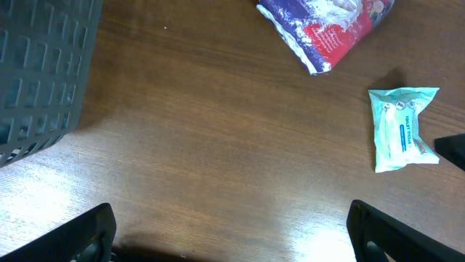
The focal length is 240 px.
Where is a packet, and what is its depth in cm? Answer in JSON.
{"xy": [399, 104], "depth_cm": 33.0}
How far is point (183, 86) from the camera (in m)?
0.351
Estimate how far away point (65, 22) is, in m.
0.262
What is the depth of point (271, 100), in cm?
35.6
